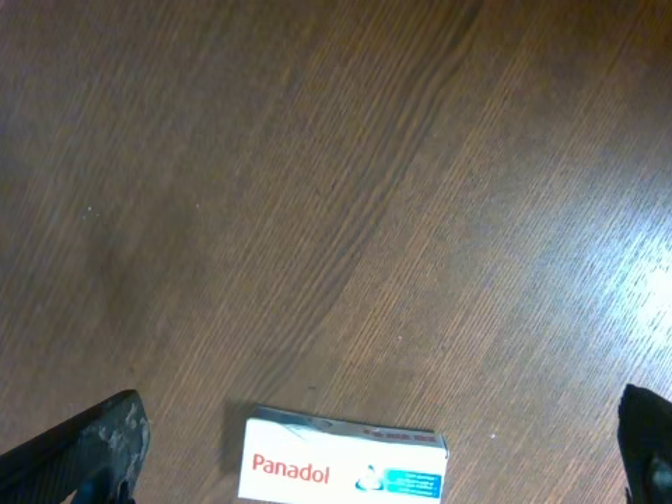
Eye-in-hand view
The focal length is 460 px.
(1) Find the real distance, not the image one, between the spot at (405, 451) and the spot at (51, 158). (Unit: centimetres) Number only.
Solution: 29
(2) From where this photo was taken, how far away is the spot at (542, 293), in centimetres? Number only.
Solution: 28
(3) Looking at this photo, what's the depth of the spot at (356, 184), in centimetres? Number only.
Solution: 29
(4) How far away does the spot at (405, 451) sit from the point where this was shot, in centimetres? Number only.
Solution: 26
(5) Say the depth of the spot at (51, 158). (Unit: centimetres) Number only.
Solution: 31
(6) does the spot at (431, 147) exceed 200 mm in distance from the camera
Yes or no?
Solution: yes
